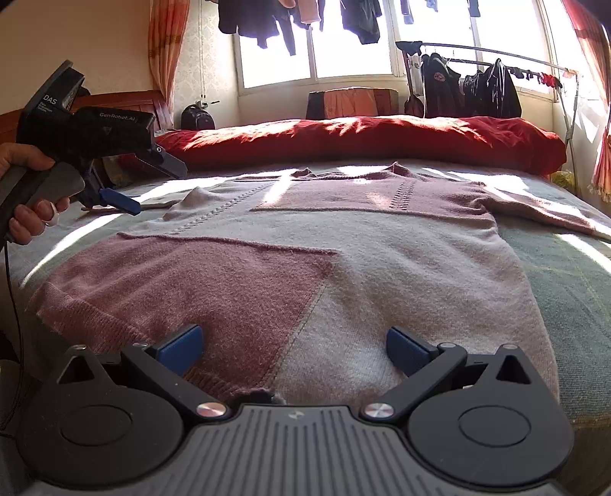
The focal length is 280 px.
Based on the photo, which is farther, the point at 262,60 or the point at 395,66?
the point at 262,60

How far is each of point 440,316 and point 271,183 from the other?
419 mm

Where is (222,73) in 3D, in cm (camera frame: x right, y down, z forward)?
(-72.0, -186.7, 229.5)

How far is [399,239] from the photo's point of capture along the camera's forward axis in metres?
0.232

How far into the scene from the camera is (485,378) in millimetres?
61

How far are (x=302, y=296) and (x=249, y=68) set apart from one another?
3098 mm

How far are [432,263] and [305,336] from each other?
0.375 feet

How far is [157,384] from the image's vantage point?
64mm

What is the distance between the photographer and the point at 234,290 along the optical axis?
0.619 ft

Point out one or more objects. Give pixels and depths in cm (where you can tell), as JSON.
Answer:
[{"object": "sunlit window", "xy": [344, 46]}, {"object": "red duvet", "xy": [363, 141], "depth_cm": 77.7}]

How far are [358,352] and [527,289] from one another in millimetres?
119

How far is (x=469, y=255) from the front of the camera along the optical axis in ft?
0.656

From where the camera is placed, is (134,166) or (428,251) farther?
(134,166)

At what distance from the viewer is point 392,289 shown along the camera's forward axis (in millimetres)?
179

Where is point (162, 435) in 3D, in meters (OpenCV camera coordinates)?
(-0.027, 0.035, 0.045)

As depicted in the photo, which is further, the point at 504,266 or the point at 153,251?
the point at 153,251

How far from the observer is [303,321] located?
0.527 feet

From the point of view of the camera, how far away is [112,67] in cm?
116.8
